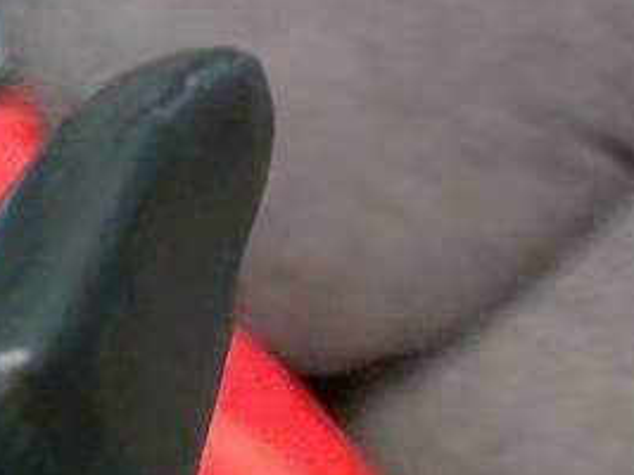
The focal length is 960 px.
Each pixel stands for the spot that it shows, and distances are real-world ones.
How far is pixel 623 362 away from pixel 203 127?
0.813ft

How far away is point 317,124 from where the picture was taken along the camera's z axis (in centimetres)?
29.2

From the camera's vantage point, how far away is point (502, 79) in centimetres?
30.3

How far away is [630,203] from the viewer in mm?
339

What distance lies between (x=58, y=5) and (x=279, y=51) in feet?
0.26

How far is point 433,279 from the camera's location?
31.1 cm

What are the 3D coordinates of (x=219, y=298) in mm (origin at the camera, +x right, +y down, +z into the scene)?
(-9, 5, 90)

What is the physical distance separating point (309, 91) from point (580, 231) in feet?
0.36

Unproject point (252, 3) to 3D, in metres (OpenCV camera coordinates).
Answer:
(-0.020, -0.072, 0.297)

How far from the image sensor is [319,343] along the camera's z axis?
1.029ft

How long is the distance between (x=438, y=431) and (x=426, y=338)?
0.03 meters

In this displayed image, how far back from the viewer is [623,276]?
321 millimetres

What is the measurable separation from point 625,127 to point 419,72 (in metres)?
0.08

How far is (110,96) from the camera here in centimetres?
8.3

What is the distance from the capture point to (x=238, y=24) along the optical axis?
29.5 centimetres

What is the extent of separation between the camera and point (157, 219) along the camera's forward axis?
0.07 metres

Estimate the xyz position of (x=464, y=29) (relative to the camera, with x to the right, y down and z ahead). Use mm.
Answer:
(46, -66, 300)
